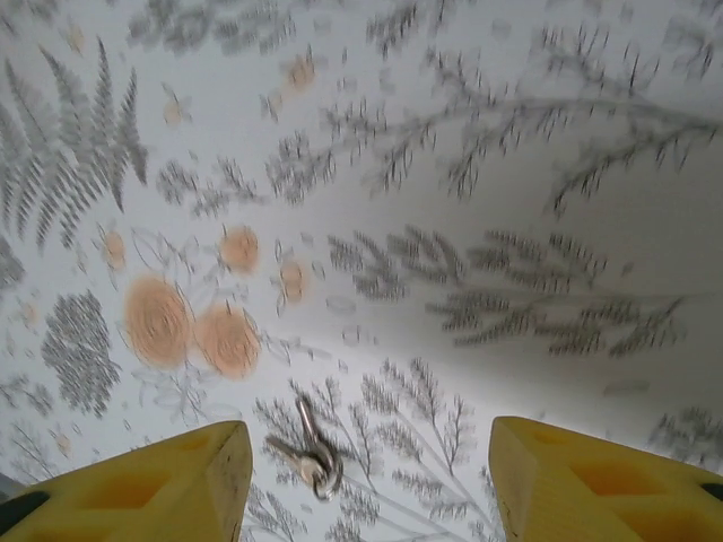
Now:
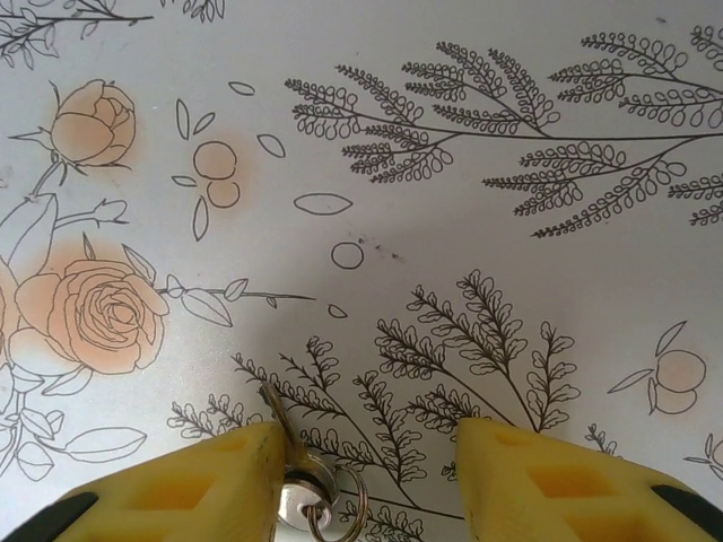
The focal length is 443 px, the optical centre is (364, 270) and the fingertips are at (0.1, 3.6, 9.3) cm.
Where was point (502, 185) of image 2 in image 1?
[436, 310]
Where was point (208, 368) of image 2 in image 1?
[275, 384]
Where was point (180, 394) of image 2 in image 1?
[260, 395]
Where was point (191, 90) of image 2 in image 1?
[283, 236]
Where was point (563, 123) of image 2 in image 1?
[472, 280]
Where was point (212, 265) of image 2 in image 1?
[284, 329]
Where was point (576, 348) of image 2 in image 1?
[475, 413]
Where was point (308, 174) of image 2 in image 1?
[335, 288]
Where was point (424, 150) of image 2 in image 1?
[395, 284]
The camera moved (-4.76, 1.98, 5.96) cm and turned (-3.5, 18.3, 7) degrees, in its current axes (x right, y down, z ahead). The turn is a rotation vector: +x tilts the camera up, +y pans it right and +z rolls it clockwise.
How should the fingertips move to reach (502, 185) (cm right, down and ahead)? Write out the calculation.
In image 1: (436, 310)
Lens distortion: small
Corrected for the turn = (436, 310) rotated by (3.5, -18.3, -7) degrees = (296, 282)
Disparity in x = 296 - 502 = -206 px
Pixels from centre = 296 - 364 = -68 px
Depth = (focal length * move right - pixels from centre * move ahead) / disparity = (443 * (-4.76) - (-68) * 5.96) / (-206) = (-2108.68 - (-405.28)) / (-206) = -1703.4 / (-206) = 8.3 cm
Right of the camera = (x - centre x) * depth / focal length = (502 - 364) * 8.3 / 443 = 2.6 cm
Down from the camera = (y - centre y) * depth / focal length = (185 - 270) * 8.3 / 443 = -1.6 cm
Offset = (right, down, depth) - fingertips = (2.6, -1.6, 8.3) - (0.1, 3.6, 9.3) = (2.5, -5.2, -1.0) cm
Between the fingers? no
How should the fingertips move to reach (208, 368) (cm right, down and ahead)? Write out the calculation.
In image 1: (275, 384)
Lens distortion: small
Corrected for the turn = (275, 384) rotated by (3.5, -18.3, -7) degrees = (130, 388)
Disparity in x = 130 - 208 = -78 px
Pixels from centre = 130 - 364 = -234 px
Depth = (focal length * move right - pixels from centre * move ahead) / disparity = (443 * (-4.76) - (-234) * 5.96) / (-78) = (-2108.68 - (-1394.64)) / (-78) = -714.04 / (-78) = 9.2 cm
Right of the camera = (x - centre x) * depth / focal length = (208 - 364) * 9.2 / 443 = -3.2 cm
Down from the camera = (y - centre y) * depth / focal length = (368 - 270) * 9.2 / 443 = 2.0 cm
Offset = (right, down, depth) - fingertips = (-3.2, 2.0, 9.2) - (0.1, 3.6, 9.3) = (-3.3, -1.6, -0.1) cm
Between the fingers? maybe
